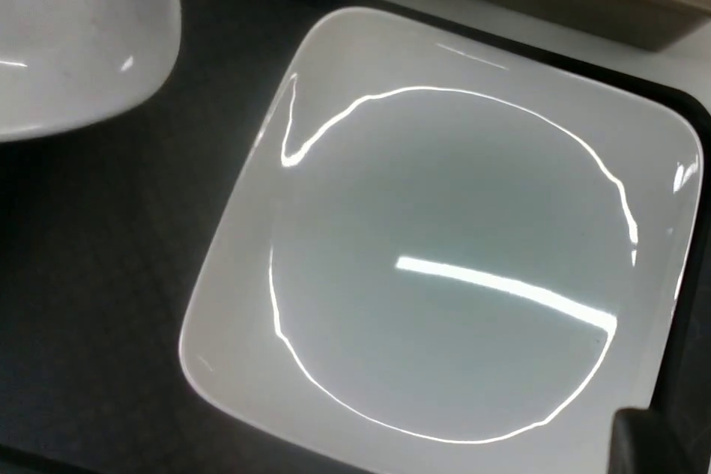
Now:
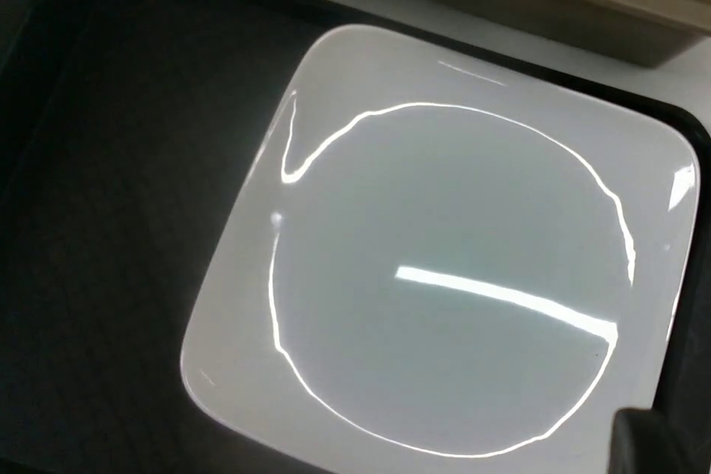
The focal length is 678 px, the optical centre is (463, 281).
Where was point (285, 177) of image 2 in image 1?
[284, 162]
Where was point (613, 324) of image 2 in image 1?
[612, 313]
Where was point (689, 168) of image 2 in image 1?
[693, 153]
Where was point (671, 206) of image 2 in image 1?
[674, 191]
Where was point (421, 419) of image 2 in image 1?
[421, 406]
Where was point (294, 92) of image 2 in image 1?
[293, 75]
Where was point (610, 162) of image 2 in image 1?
[613, 148]
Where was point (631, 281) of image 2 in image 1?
[633, 267]
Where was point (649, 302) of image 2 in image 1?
[650, 289]
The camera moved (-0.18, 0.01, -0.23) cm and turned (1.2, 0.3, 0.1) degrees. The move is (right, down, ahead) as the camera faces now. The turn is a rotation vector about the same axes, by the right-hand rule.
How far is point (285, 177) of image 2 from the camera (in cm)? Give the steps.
Match in image 1: (284, 162)
Lens distortion: small
Without the rotation = (284, 162) rotated by (-1.2, -0.3, -0.1) degrees = (281, 177)
Parallax in x = 281 - 285 = -4 px, too small to triangulate
Depth ≈ 37.0 cm
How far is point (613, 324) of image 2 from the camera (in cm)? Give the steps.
Match in image 1: (612, 313)
Lens distortion: small
Without the rotation = (612, 313) rotated by (-1.2, -0.3, -0.1) degrees = (609, 327)
Parallax in x = 609 - 613 = -4 px, too small to triangulate
Depth ≈ 36.9 cm
